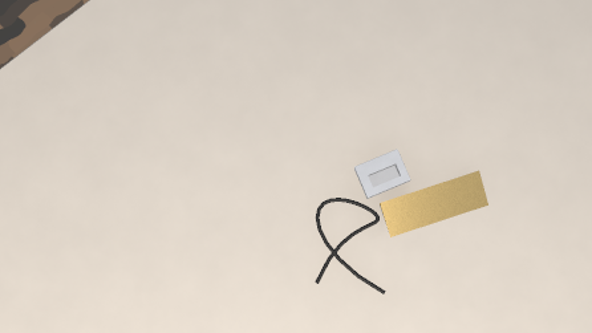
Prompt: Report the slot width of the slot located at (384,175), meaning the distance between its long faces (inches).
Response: 0.7

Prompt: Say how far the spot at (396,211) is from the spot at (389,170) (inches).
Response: 2.4

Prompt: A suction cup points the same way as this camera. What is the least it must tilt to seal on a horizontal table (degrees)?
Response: 8

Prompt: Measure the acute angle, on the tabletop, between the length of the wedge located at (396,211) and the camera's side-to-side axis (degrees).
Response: 18

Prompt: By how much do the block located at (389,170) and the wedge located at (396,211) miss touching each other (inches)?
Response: 0.5

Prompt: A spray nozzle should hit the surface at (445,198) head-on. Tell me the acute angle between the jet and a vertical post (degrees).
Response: 18

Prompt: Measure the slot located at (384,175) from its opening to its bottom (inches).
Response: 0.8

